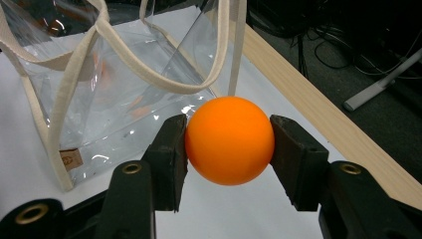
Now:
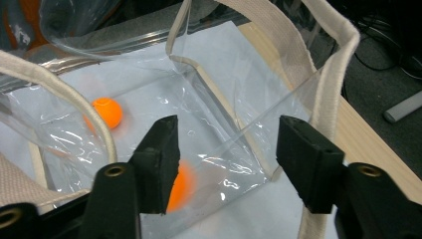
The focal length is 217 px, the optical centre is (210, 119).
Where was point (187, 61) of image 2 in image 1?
[158, 28]
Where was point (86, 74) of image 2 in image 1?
[73, 40]
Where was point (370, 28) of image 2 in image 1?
[327, 34]
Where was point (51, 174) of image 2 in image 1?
[45, 109]
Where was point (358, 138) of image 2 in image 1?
[299, 88]
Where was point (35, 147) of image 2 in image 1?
[31, 90]
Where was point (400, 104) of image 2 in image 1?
[356, 95]
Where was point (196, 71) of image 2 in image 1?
[166, 39]
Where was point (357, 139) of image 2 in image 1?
[298, 89]
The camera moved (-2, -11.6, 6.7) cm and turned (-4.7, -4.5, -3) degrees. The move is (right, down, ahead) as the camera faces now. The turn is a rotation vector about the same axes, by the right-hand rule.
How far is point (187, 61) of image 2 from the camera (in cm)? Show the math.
In image 1: (158, 28)
Lens distortion: small
Corrected for the turn = (158, 28) rotated by (4.7, 4.5, 3) degrees = (179, 6)
Parallax in y = 6 - 61 = -55 px
Pixels from centre = 6 - 119 = -113 px
Depth = (focal length * move down - pixels from centre * move ahead) / parallax = (217 * (-11.6) - (-113) * 6.7) / (-55) = (-2517.2 - (-757.1)) / (-55) = -1760.1 / (-55) = 32.0 cm
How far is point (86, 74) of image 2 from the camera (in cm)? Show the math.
In image 1: (73, 40)
Lens distortion: small
Corrected for the turn = (73, 40) rotated by (4.7, 4.5, 3) degrees = (96, 17)
Parallax in y = 17 - 74 = -57 px
Pixels from centre = 17 - 119 = -102 px
Depth = (focal length * move down - pixels from centre * move ahead) / parallax = (217 * (-11.6) - (-102) * 6.7) / (-57) = (-2517.2 - (-683.4)) / (-57) = -1833.8 / (-57) = 32.2 cm
